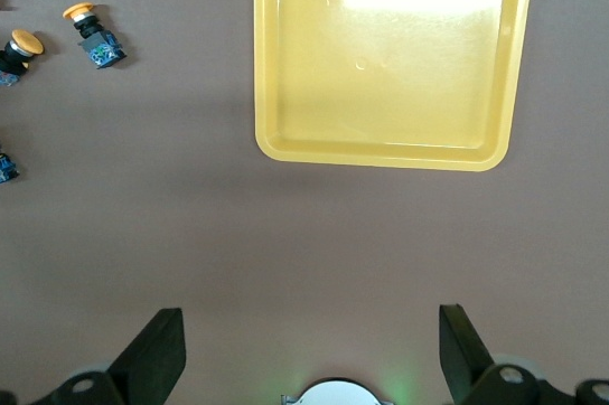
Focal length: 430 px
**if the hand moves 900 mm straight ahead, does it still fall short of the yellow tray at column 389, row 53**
No.

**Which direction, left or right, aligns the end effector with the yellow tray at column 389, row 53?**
Right.

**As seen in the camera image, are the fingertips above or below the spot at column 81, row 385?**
Above.

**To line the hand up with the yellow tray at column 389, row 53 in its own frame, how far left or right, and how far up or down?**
Right by 77 mm, up by 146 mm.

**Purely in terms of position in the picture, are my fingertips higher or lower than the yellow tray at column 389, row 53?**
Lower.

